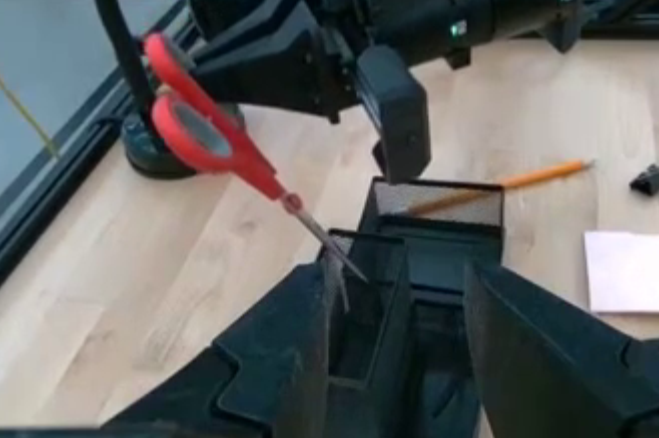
Where, right or left, would the scissors seen at (x=197, y=129) be in a left-right mirrored copy of the picture? right
Seen through the front of a slide of this image, which side holds the scissors seen at (x=197, y=129), left or right? left
